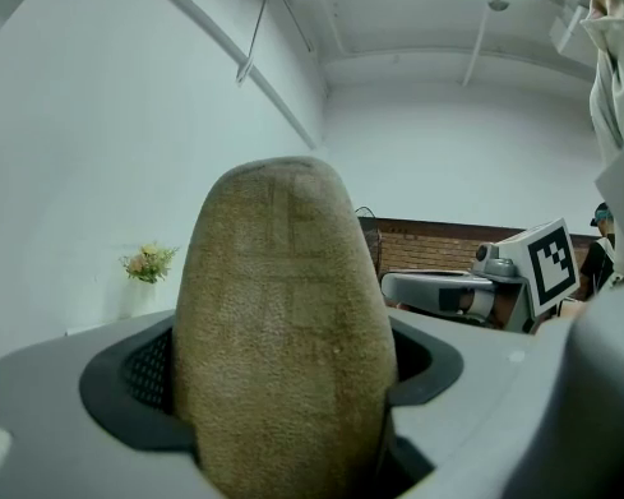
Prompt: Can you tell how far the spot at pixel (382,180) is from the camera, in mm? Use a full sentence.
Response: Measured from the camera, the spot at pixel (382,180) is 1798 millimetres away.

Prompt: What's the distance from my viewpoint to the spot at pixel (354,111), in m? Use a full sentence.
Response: The z-distance from the camera to the spot at pixel (354,111) is 1.852 metres.

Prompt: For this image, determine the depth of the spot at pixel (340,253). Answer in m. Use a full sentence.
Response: From the viewpoint of this photo, the spot at pixel (340,253) is 0.076 metres away.

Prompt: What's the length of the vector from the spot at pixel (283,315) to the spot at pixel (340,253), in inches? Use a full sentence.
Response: Taking depth into account, the spot at pixel (283,315) and the spot at pixel (340,253) are 1.3 inches apart.

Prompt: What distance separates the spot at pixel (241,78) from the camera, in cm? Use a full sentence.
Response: Along the camera's viewing axis, the spot at pixel (241,78) is 77.9 centimetres out.

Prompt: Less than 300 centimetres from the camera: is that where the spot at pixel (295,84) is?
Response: yes

